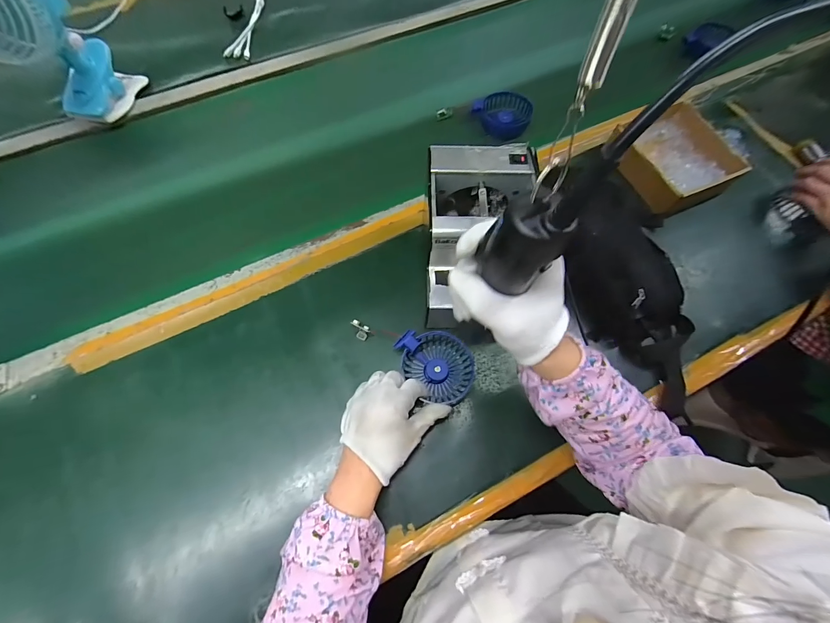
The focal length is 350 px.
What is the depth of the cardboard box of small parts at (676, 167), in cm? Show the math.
Edges: (644, 203), (718, 133)
True span ≈ 15.5 cm
Span in pixels = sqrt((718 - 644)^2 + (203 - 133)^2) = 102 px
Distance from the camera = focal length * true span / span in pixels = 350 * 15.5 / 102 = 53.2 cm
